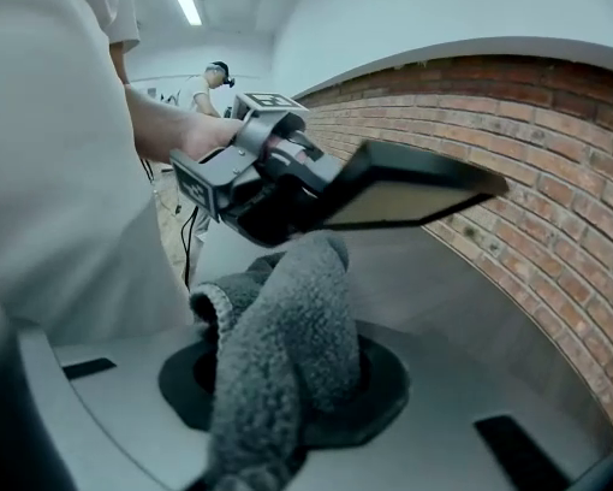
The z-distance from the camera to point (422, 273) is 0.47 metres.
Of the cloth at pixel (281, 361) and point (313, 72), the shallower in depth is the cloth at pixel (281, 361).
The real-world distance between point (313, 72) and the cloth at pixel (281, 361) is approximately 1.87 metres.
Point (280, 63) has a depth from the camera of 2.02 metres.
Point (274, 78) and point (422, 273) sit about 3.80 metres from each other.
The 3D distance between point (178, 172) and point (317, 128) comes to 1.77 metres.
The z-distance from the camera to point (317, 128) is 1.53 metres.
